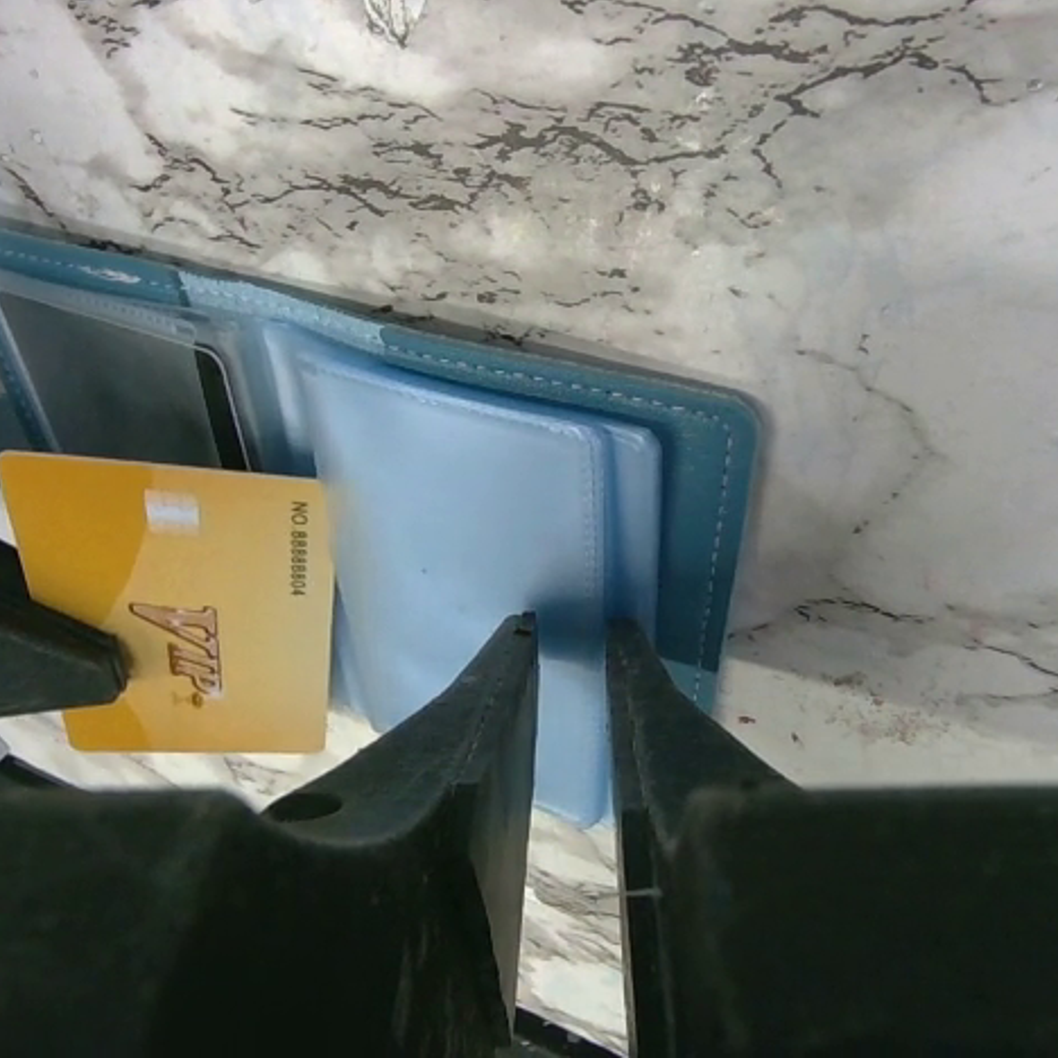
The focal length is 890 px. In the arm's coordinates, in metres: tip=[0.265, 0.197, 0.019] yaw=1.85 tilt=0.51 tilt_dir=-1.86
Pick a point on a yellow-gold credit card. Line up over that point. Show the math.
Yellow-gold credit card: pixel (204, 566)
Spot straight below the gripper: (575, 638)
Gap right in the picture ~ -0.072 m
Gap up in the picture ~ 0.001 m
Picture right, in the arm's axes = (cos(yaw), sin(yaw)) = (cos(1.85), sin(1.85)) = (-0.276, 0.961)
Picture up, in the arm's axes = (-sin(yaw), cos(yaw)) = (-0.961, -0.276)
Move = gap right * picture right + gap up * picture up = -0.072 * (-0.276, 0.961) + 0.001 * (-0.961, -0.276) = (0.019, -0.069) m
Goal = tip + move = (0.265, 0.197) + (0.019, -0.069) = (0.284, 0.128) m
Distance to move = sqrt(0.019**2 + (-0.069)**2) = 0.072 m
Lined up before the move (within 0.02 m)? 0.072 >= 0.02, so no
